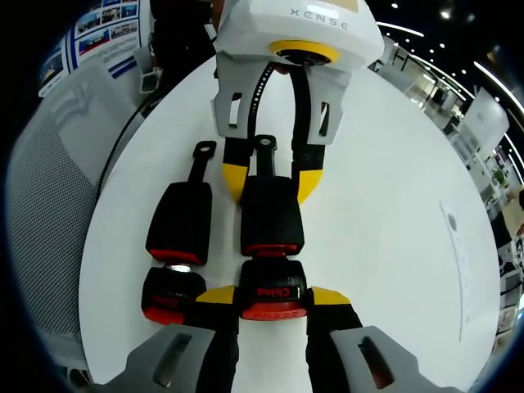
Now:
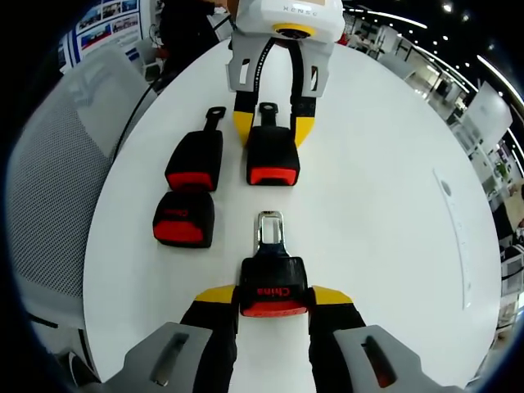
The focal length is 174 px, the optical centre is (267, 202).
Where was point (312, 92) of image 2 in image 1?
[320, 138]
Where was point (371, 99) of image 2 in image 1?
[377, 123]
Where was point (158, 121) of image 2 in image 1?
[141, 156]
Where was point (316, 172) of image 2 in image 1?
[321, 232]
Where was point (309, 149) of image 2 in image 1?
[314, 200]
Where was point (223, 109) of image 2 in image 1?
[214, 145]
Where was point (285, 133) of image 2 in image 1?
[285, 189]
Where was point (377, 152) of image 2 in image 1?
[387, 194]
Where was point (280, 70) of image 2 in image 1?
[279, 89]
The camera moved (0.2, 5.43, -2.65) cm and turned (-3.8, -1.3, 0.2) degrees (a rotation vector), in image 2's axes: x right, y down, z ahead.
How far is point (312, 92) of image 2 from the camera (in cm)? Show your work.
Match in image 1: (320, 138)
Lens distortion: too large to triangulate
Estimated depth ~ 15.2 cm
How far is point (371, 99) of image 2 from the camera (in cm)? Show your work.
Match in image 1: (377, 123)
Lens distortion: too large to triangulate
Estimated depth ~ 33.3 cm
